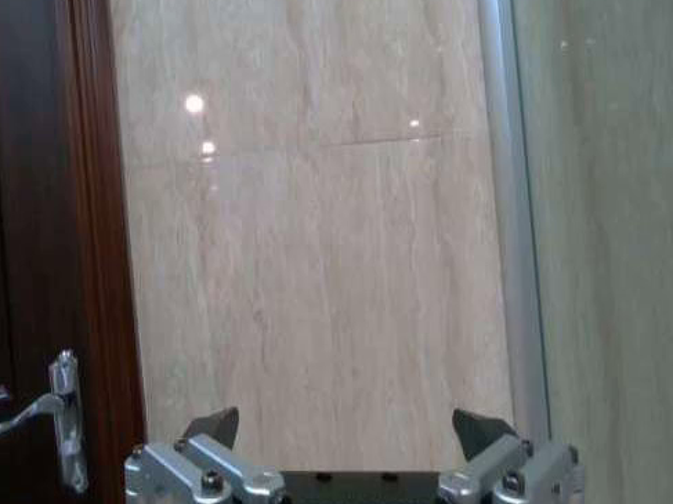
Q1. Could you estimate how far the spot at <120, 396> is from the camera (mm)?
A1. Its depth is about 502 mm.

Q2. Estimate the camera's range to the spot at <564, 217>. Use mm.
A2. It's about 677 mm away.

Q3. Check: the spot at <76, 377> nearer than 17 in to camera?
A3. no

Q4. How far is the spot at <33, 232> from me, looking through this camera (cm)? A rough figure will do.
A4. Maybe 60 cm.

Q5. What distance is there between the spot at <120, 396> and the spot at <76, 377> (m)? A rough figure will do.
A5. Roughly 0.14 m.

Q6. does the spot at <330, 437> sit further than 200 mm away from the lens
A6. yes

